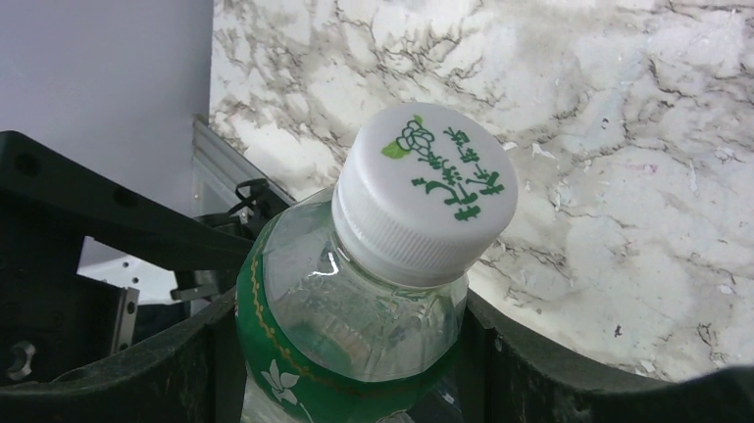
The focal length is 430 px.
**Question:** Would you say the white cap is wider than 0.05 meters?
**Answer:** nope

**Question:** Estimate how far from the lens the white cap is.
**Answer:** About 0.080 meters from the camera.

